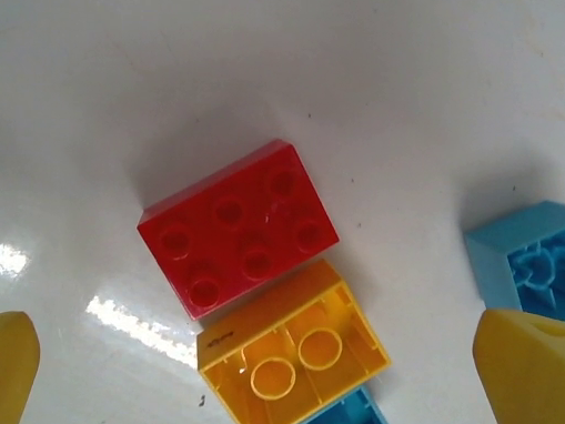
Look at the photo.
Question: If you average the pixel positions of the red lego at (252, 221) and the blue brick at (536, 258), is the result to the left or right of the red lego at (252, 221)?
1. right
2. left
Answer: 1. right

Question: Suppose an object were set at the exact midpoint of the blue brick at (536, 258) and the red lego at (252, 221). Would it show up left of the blue brick at (536, 258) in the image?
1. yes
2. no
Answer: 1. yes

